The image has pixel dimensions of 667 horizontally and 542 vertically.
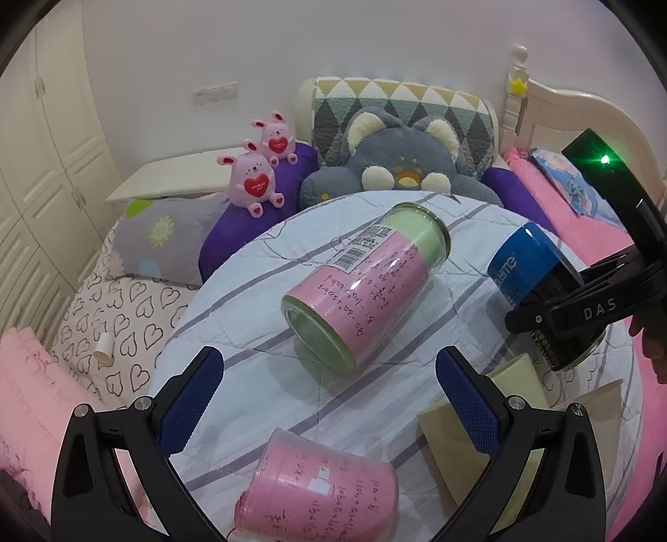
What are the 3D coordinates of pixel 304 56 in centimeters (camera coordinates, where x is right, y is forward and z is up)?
(-9.1, 73.9, 85.1)

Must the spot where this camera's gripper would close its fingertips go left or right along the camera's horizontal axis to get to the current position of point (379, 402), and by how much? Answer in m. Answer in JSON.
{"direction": "right", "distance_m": 0.036}

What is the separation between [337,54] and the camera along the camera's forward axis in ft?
2.356

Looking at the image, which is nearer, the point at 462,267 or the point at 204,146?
the point at 462,267

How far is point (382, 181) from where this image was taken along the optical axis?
684mm

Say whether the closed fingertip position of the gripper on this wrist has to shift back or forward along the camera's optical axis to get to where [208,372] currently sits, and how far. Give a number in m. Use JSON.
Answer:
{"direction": "back", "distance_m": 0.036}

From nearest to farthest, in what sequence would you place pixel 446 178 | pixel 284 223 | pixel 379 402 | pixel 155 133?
pixel 379 402 < pixel 284 223 < pixel 446 178 < pixel 155 133

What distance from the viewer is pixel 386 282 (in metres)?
0.155

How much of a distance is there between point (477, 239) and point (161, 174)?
4.396 feet

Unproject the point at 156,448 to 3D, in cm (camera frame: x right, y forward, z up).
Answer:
(-4.6, 4.5, -4.7)

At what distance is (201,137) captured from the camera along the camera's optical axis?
106.4 centimetres

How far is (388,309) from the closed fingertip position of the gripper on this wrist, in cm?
4.6

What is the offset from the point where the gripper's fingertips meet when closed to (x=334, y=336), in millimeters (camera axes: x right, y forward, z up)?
(4, 6, 1)

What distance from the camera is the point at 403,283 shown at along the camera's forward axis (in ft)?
0.529

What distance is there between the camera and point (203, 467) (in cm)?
12.4

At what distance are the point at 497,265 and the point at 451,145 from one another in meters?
0.696

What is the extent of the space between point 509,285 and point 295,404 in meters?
0.178

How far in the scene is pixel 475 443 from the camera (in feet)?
0.217

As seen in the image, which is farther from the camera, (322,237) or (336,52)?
(336,52)

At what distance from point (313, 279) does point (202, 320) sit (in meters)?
0.121

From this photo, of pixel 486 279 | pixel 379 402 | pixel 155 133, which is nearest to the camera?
pixel 379 402

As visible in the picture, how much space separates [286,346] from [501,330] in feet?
0.615

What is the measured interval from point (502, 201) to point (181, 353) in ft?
2.746

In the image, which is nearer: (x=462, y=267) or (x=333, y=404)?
(x=333, y=404)

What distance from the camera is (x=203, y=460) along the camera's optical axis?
12.8 centimetres

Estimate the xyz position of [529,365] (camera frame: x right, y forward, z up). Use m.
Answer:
(0.108, 0.100, -0.049)

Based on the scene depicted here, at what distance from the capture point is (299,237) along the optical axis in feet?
0.879
